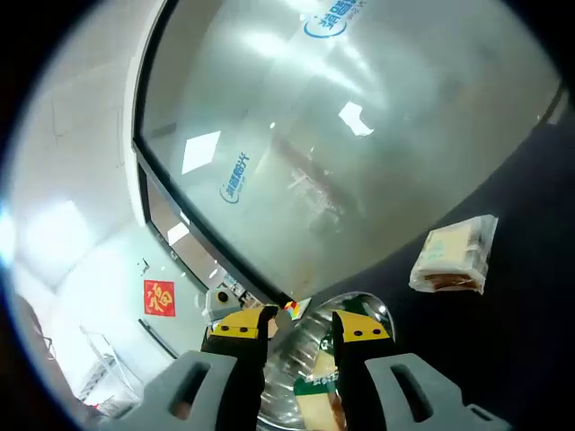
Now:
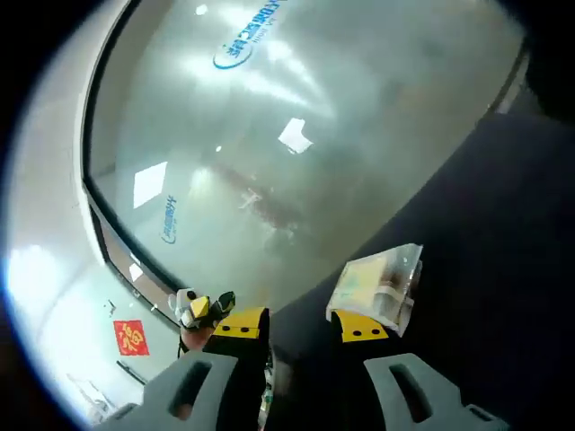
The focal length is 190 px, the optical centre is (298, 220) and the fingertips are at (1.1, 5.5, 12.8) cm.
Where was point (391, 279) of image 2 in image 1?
[478, 240]
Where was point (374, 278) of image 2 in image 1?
[462, 241]
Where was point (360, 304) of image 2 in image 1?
[450, 262]
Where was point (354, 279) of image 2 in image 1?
[439, 244]
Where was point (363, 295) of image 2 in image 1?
[452, 255]
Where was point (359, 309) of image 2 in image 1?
[449, 266]
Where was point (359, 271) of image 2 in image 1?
[444, 238]
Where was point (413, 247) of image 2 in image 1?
[491, 218]
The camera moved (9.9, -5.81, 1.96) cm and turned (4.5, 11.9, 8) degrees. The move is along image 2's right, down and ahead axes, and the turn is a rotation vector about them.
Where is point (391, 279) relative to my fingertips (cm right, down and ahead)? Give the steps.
Same point in image 1: (478, 240)
Lens distortion: too large to triangulate
Depth: about 19.4 cm
Right of the camera: about 10.8 cm
Down from the camera: about 6.9 cm
Offset = (right, down, depth) - fingertips = (10.8, 6.9, 19.4) - (1.1, 5.5, 12.8) = (9.7, 1.4, 6.6) cm
Would closing now pinch that exact spot? no
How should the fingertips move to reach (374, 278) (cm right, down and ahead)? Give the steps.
Same point in image 1: (462, 241)
Lens distortion: too large to triangulate
Depth: about 22.3 cm
Right of the camera: about 9.8 cm
Down from the camera: about 7.6 cm
Offset = (right, down, depth) - fingertips = (9.8, 7.6, 22.3) - (1.1, 5.5, 12.8) = (8.7, 2.1, 9.5) cm
Would closing now pinch that exact spot? no
